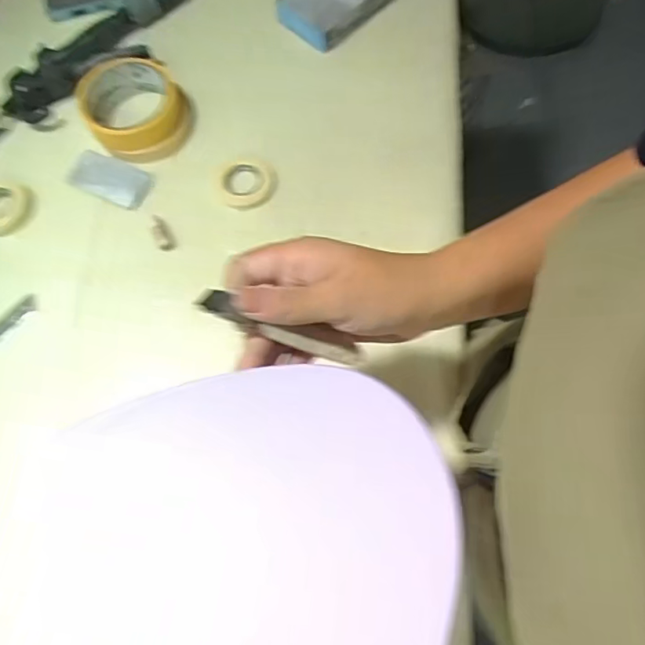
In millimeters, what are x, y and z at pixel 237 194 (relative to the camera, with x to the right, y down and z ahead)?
(-78, -117, 513)

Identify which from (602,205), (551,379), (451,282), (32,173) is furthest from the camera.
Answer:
(32,173)

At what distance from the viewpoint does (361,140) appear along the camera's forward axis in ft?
1.796

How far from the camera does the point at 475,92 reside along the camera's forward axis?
132.2 cm

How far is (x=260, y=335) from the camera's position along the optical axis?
293mm

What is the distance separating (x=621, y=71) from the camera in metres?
1.266

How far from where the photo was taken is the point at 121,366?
486mm

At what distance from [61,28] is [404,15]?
36.4 centimetres

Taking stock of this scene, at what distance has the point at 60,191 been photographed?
20.75 inches

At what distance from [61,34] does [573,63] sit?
3.879ft

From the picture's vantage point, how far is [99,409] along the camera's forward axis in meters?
0.481

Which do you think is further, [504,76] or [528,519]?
[504,76]

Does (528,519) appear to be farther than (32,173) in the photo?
No

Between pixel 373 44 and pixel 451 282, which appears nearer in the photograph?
pixel 451 282

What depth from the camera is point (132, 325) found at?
0.485m

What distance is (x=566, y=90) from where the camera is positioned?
1.306m

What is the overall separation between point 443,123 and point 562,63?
100.3 centimetres

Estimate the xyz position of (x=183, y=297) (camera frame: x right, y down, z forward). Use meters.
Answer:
(-0.123, -0.022, 0.493)

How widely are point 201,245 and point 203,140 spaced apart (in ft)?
0.359

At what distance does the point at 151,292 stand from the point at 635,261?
0.394m

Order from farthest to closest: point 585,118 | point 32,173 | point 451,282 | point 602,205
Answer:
point 585,118 > point 32,173 > point 451,282 > point 602,205

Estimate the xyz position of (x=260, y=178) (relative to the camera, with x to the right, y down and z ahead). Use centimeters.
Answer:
(-5.8, -13.5, 52.4)

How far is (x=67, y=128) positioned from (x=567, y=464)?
1.797ft
